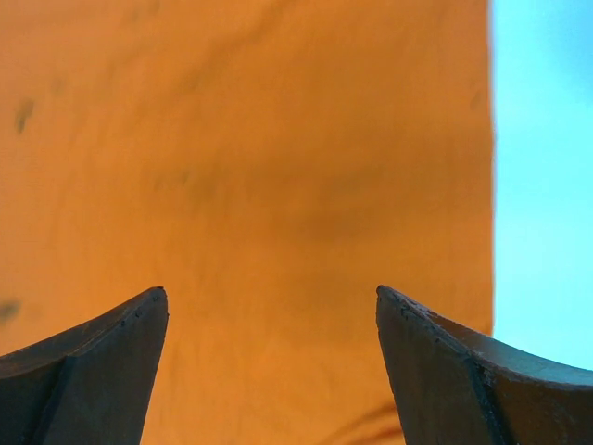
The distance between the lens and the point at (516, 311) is 0.212 m.
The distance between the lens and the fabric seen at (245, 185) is 0.206 m.
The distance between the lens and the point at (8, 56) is 0.198 m.
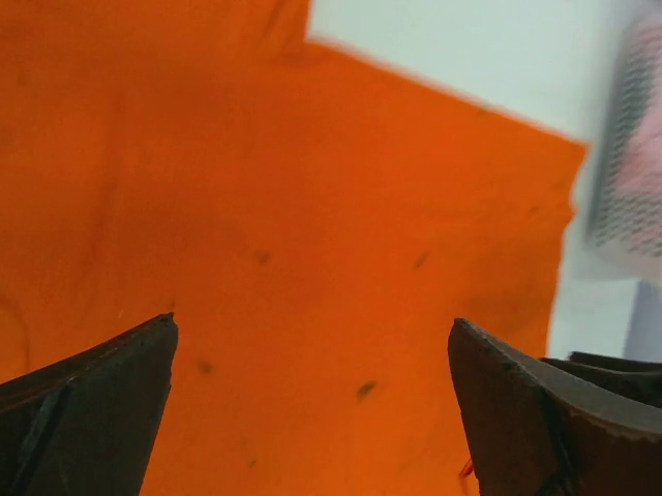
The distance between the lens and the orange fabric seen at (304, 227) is 0.317 m.
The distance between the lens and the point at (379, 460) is 0.402 m.
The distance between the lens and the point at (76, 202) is 0.235 m.
